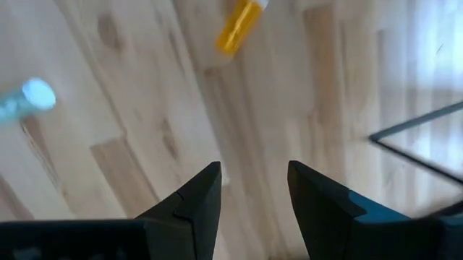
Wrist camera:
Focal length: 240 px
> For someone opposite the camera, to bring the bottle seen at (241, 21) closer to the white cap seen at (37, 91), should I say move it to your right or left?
Right.
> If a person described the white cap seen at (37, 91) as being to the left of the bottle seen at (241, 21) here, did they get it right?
Yes.
